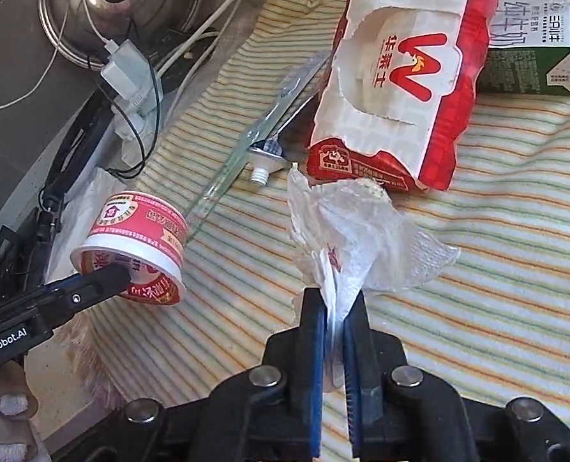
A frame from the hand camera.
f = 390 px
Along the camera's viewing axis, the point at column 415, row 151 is 8.3 inches out.
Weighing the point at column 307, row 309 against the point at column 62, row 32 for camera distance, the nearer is the point at column 307, row 309.
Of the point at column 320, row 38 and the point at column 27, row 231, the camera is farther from the point at column 27, row 231.
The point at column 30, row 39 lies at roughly 22.8 inches from the camera.
